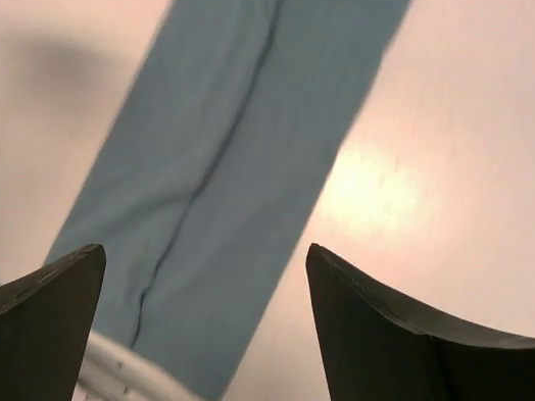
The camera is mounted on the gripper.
Q: Where does the blue cloth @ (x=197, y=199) sit laterally compared with the fingertips, in cm? Just the number. Positive means right.
A: -1.9
Q: Along the approach direction, how far must the gripper still advance to reach the blue cloth, in cm? Just the number.
A: 17.8
